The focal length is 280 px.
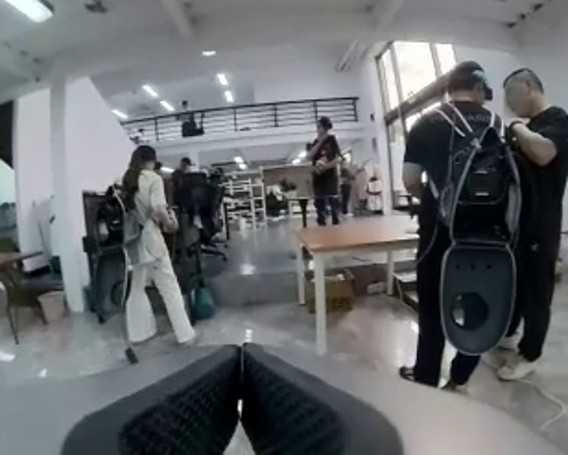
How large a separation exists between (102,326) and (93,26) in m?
2.95

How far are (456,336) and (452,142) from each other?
2.734ft

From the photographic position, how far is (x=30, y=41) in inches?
68.13

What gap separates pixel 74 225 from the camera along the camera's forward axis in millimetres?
2537

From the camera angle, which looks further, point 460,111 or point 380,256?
point 380,256

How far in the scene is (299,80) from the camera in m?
5.43

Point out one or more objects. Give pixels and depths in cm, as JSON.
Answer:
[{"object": "wooden table", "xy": [355, 242], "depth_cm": 184.3}]

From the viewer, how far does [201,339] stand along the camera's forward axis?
6.931 ft

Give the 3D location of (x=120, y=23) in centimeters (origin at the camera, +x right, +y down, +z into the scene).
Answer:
(-150.9, -198.1, 198.0)

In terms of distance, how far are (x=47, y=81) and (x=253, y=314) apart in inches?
134.56

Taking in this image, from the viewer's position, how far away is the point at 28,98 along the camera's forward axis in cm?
242.6

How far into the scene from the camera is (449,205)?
3.776 feet

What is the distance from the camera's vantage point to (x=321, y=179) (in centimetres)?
365.6

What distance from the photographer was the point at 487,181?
3.486ft

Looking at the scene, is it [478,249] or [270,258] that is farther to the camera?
[270,258]

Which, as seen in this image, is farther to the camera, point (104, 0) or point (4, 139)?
point (4, 139)

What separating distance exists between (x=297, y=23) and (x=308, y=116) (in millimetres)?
3152

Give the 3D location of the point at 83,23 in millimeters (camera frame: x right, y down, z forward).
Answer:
(-1820, -1939, 1801)
